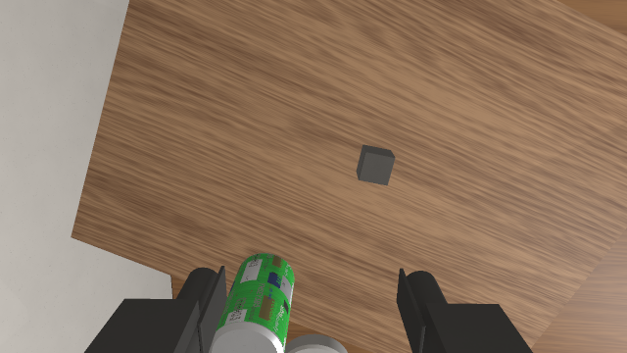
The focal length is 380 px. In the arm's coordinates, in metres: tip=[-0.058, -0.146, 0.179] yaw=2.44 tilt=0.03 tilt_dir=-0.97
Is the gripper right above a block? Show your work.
Block: pixel (375, 165)
Going straight down, the gripper lands at: (321, 136)
Offset right in the picture ≈ 0.053 m
Offset up in the picture ≈ -0.021 m
Picture right, in the arm's axes = (cos(yaw), sin(yaw)) = (cos(2.44), sin(2.44)) = (-0.764, 0.645)
Picture up, in the arm's axes = (-sin(yaw), cos(yaw)) = (-0.645, -0.764)
Move = offset right · picture right + offset up · picture up = 0.053 · (-0.764, 0.645) + (-0.021) · (-0.645, -0.764) = (-0.027, 0.050) m
Goal = tip + move = (-0.058, -0.146) + (-0.027, 0.050) = (-0.085, -0.096) m
Length of the move = √((-0.027)² + 0.050²) = 0.057 m
Lined up (within 0.02 m)? 0.057 ≥ 0.02, so no
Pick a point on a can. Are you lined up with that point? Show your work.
Can: pixel (257, 308)
Going straight down, the gripper lands at: (321, 136)
Offset right in the picture ≈ -0.053 m
Offset up in the picture ≈ -0.135 m
Picture right, in the arm's axes = (cos(yaw), sin(yaw)) = (cos(2.44), sin(2.44)) = (-0.764, 0.645)
Picture up, in the arm's axes = (-sin(yaw), cos(yaw)) = (-0.645, -0.764)
Move = offset right · picture right + offset up · picture up = -0.053 · (-0.764, 0.645) + (-0.135) · (-0.645, -0.764) = (0.128, 0.069) m
Goal = tip + move = (-0.058, -0.146) + (0.128, 0.069) = (0.070, -0.077) m
Length of the move = √(0.128² + 0.069²) = 0.145 m
Lined up (within 0.02 m)? 0.145 ≥ 0.02, so no
